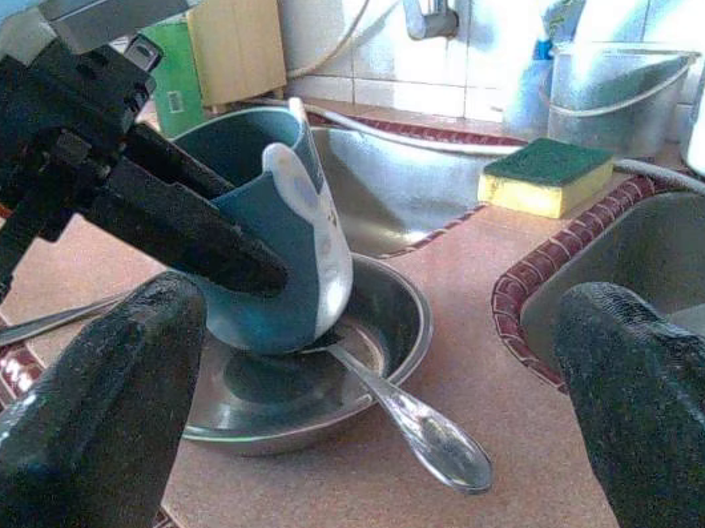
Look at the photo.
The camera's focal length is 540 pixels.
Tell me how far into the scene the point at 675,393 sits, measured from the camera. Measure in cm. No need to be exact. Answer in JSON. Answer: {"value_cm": 7}
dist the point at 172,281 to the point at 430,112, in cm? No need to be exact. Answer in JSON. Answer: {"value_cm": 67}
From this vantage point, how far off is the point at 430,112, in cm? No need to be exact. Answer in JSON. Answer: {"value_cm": 72}
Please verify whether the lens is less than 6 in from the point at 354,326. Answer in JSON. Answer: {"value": false}
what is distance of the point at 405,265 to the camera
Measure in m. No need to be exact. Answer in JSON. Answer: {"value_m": 0.35}
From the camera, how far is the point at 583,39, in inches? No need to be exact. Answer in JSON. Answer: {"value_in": 22}
